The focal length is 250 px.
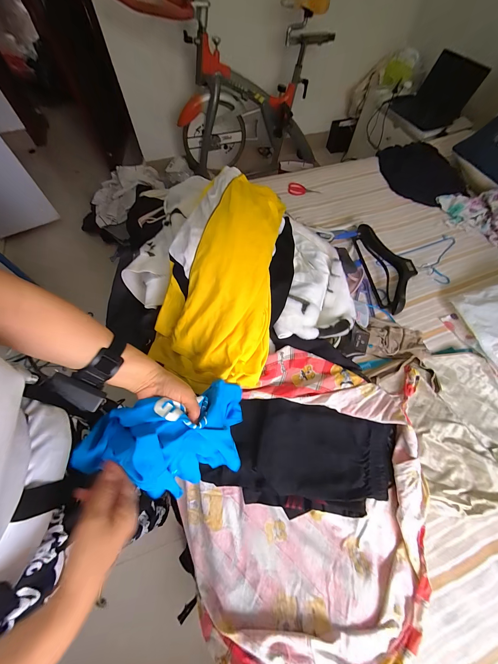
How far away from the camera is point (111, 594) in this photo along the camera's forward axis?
3.365 ft

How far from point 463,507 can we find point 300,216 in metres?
1.148

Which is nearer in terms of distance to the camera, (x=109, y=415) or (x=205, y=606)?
(x=109, y=415)

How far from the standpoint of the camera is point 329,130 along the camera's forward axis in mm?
2169

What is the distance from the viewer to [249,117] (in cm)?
176.6

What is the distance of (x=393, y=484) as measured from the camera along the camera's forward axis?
59.2 cm

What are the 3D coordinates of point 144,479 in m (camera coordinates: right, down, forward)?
(-0.137, 0.193, 0.321)

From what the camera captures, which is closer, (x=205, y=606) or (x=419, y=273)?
(x=205, y=606)

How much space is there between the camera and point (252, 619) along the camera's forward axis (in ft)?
1.666

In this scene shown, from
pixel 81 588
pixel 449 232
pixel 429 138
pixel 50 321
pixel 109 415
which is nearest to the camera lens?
pixel 81 588

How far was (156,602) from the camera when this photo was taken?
102.5 centimetres

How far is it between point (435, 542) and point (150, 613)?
1.150 m

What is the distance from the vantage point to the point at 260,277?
22.60 inches

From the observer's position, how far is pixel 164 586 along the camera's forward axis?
41.30 inches

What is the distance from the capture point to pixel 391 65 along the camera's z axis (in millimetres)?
1884

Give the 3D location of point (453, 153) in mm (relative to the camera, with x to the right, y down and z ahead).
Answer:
(1121, -979, 1345)

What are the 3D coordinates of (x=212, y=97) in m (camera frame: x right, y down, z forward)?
(-0.223, -1.446, 1.517)

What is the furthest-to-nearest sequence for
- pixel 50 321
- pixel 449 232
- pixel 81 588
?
pixel 449 232 > pixel 50 321 > pixel 81 588

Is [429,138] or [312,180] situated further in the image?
[429,138]

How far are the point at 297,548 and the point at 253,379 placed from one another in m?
0.391

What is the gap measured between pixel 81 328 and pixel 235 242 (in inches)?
14.02

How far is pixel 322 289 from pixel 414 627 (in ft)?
2.503

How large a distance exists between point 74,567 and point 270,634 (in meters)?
0.484
